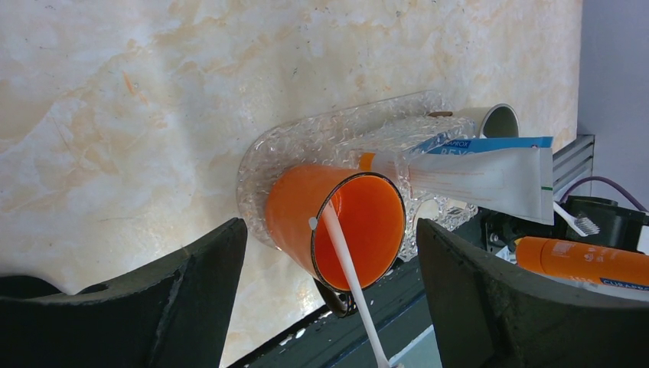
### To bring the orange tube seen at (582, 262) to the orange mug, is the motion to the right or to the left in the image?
left

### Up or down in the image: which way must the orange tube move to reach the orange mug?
up

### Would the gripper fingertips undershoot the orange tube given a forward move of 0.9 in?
no

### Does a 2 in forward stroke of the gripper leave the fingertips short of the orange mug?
yes

